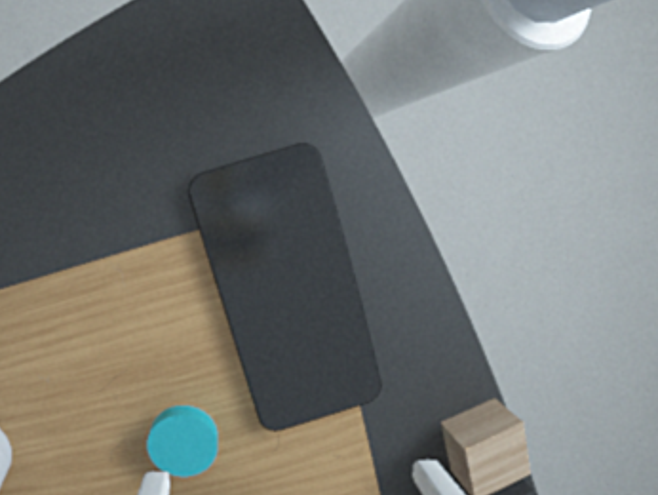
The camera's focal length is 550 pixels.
How much more depth does the surface at (472, 250) have than the block at (485, 448)?
1) 36.6 inches 2) 75.0 inches
Answer: 1
How much more depth does the surface at (411, 486) have than the surface at (270, 197)?
1) 3.1 inches 2) 2.0 inches
Answer: 2
How far into the scene is the cap at (183, 440), counting from the camera?
1) 6.3 inches 2) 3.4 inches 3) 11.6 inches 4) 1.8 inches
Answer: 3
Estimate how far from the lens the phone at (286, 286) is.
1) 19.9 inches 2) 11.9 inches
Answer: 2
the camera and the surface at (295, 457) less than 20 inches apart?
1) Yes 2) No
Answer: 1
I'd like to know the distance between the surface at (390, 225) and the phone at (286, 286).
1) 1.6 inches 2) 0.5 inches 3) 2.8 inches 4) 0.9 inches
Answer: 3
Work out how far the surface at (390, 225) is from the camera's viewpoint.
1) 12.5 inches 2) 26.3 inches
Answer: 1
